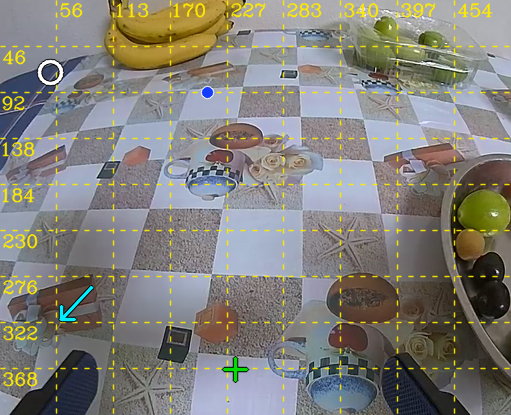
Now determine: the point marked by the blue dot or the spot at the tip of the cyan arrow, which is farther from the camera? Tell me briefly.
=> That would be the point marked by the blue dot.
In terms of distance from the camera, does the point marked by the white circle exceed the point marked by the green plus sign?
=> yes
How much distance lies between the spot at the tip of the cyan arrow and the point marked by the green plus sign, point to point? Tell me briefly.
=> Close to 14.4 cm.
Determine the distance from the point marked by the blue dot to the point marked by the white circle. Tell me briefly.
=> It comes to 37.2 cm.
